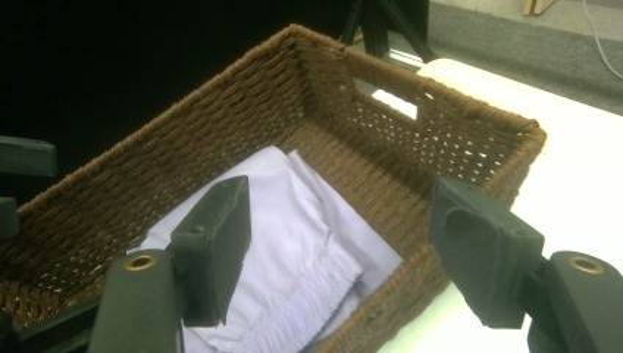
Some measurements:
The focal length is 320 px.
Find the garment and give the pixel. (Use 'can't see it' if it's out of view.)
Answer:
(294,243)
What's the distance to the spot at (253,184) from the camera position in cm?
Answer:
34.2
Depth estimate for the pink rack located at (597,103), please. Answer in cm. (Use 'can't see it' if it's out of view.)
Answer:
can't see it
